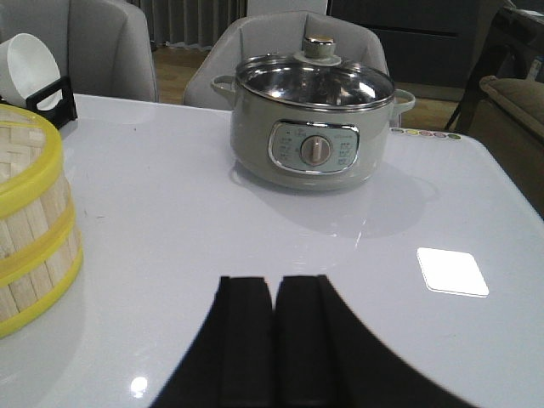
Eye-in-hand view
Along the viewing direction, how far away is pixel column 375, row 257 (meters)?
0.513 meters
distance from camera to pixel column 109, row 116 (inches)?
30.8 inches
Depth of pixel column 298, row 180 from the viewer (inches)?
23.1 inches
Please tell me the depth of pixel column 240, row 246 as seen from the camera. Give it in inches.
20.0 inches
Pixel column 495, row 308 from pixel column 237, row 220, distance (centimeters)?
31.6 centimeters
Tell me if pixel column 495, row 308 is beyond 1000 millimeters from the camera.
no
